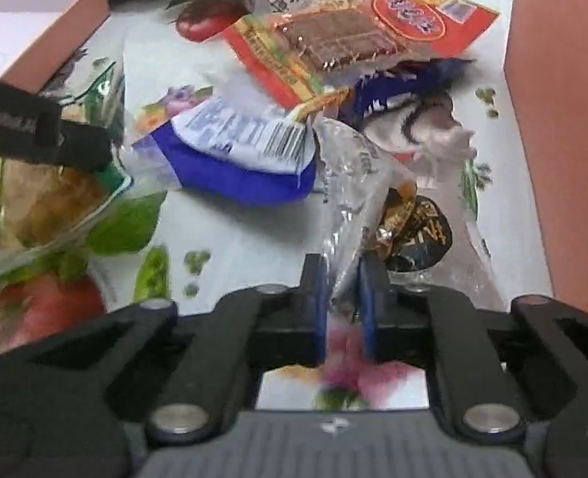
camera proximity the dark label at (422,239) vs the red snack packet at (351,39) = dark label
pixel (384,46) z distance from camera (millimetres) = 272
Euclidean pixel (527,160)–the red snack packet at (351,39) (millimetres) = 117
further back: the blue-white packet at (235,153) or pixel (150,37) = pixel (150,37)
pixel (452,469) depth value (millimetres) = 52
